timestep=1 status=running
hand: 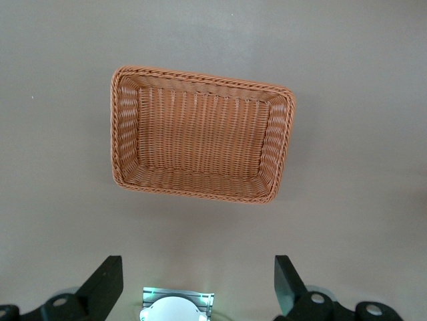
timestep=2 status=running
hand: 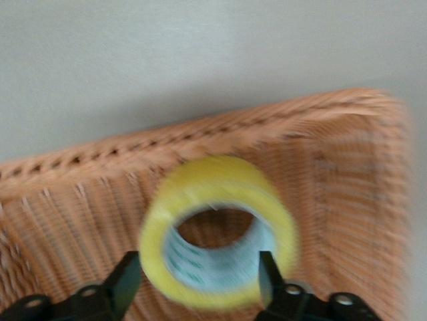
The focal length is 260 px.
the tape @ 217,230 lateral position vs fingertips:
Right: 1.2 cm
